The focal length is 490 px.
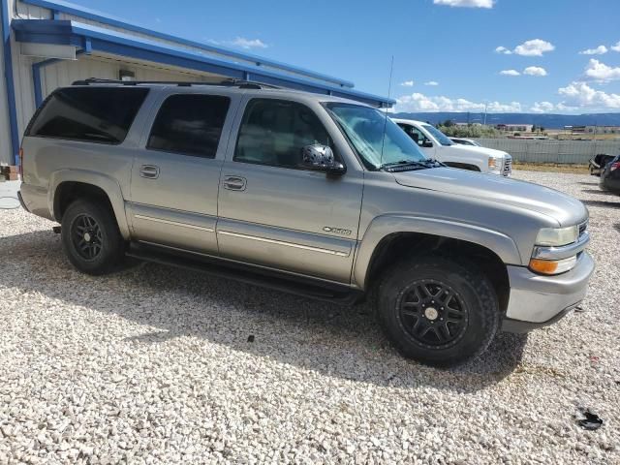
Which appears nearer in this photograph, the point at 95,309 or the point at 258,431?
the point at 258,431

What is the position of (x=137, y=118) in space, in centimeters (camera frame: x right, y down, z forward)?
(-166, -109, 468)

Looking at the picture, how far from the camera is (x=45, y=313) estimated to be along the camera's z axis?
13.6 ft

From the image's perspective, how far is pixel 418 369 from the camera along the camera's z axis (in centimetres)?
355

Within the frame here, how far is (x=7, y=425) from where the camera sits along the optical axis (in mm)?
2662

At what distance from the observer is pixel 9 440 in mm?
2557

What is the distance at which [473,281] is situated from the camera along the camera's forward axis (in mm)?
3373

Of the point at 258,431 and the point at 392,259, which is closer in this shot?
the point at 258,431

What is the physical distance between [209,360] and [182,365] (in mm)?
193

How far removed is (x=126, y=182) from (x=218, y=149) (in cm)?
107

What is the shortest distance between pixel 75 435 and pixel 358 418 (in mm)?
1585

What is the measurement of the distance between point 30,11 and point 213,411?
11.2m

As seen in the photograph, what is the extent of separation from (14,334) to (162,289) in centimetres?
140

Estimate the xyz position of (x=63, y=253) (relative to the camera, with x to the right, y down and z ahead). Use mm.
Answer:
(-2980, 252, 5895)

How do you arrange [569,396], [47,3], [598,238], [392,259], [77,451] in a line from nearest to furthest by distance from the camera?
[77,451], [569,396], [392,259], [598,238], [47,3]

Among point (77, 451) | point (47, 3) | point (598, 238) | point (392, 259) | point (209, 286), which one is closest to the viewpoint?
point (77, 451)

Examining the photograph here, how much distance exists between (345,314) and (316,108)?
6.11 ft

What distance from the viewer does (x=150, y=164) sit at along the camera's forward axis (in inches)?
177

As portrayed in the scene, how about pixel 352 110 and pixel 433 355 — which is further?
pixel 352 110

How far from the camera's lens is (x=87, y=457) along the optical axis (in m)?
2.48

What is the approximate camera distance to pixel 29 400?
2896 mm

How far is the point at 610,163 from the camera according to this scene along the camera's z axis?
12.7 m

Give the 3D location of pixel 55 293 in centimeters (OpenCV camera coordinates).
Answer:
(-241, 57, 463)
